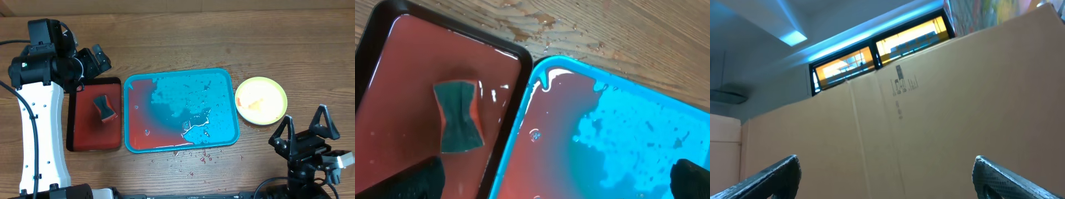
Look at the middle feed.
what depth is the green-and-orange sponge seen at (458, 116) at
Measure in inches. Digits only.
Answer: 11.6
